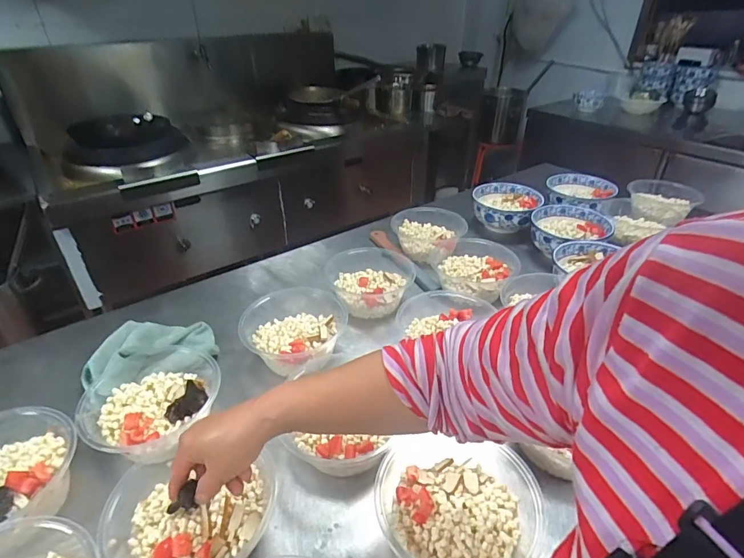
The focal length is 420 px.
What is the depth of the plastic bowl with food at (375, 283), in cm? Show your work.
Opposite edges: (324, 273), (415, 273)
Actual span ≈ 18.1 cm
Apparent span = 415 - 324 = 91 px
Distance from the camera = focal length · actual span / apparent span = 420 · 18.1 / 91 = 83.5 cm
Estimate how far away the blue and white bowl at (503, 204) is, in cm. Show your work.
Opposite edges: (472, 203), (544, 203)
Actual span ≈ 18.4 cm
Apparent span = 544 - 472 = 72 px
Distance from the camera = focal length · actual span / apparent span = 420 · 18.4 / 72 = 107.3 cm
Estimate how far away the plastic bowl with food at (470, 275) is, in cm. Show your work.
Opposite edges: (431, 265), (520, 265)
Actual span ≈ 18.3 cm
Apparent span = 520 - 431 = 89 px
Distance from the camera = focal length · actual span / apparent span = 420 · 18.3 / 89 = 86.4 cm
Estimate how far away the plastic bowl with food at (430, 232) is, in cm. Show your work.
Opposite edges: (390, 226), (468, 226)
Actual span ≈ 18.3 cm
Apparent span = 468 - 390 = 78 px
Distance from the camera = focal length · actual span / apparent span = 420 · 18.3 / 78 = 98.5 cm
